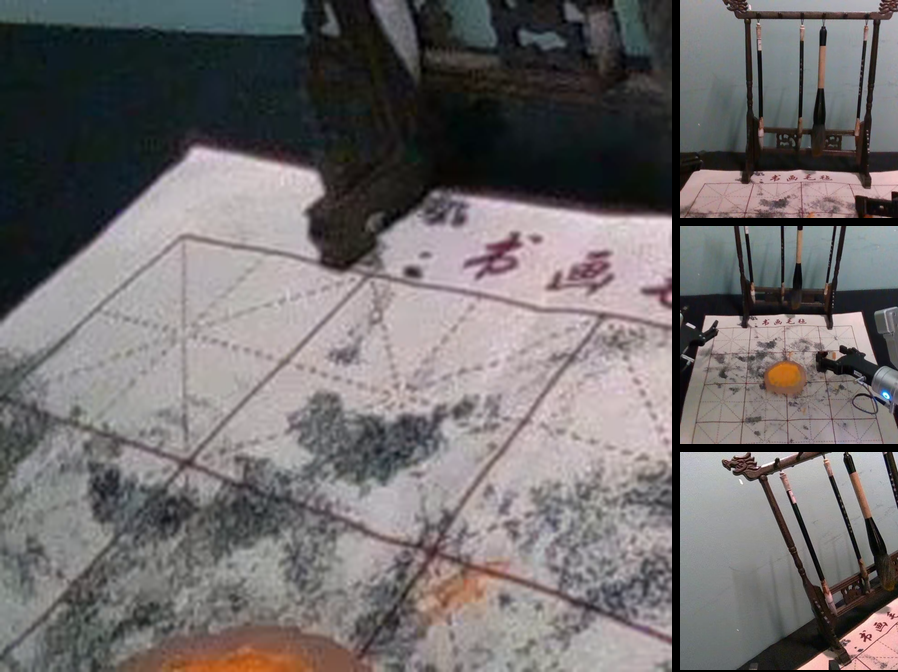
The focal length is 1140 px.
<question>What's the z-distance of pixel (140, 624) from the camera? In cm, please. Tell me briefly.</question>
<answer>The depth of pixel (140, 624) is 32.5 cm.</answer>
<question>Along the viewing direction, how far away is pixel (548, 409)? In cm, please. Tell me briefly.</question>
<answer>Looking through the camera, pixel (548, 409) is about 32.9 cm away.</answer>
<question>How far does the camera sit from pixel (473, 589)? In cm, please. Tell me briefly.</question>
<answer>From where the picture was taken, pixel (473, 589) is about 29.0 cm away.</answer>
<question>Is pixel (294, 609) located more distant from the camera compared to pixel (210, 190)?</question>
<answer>No</answer>
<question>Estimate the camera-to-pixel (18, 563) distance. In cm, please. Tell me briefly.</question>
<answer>The depth of pixel (18, 563) is 36.2 cm.</answer>
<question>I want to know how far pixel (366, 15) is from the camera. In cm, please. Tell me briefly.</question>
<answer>The camera sees pixel (366, 15) at a depth of 39.4 cm.</answer>
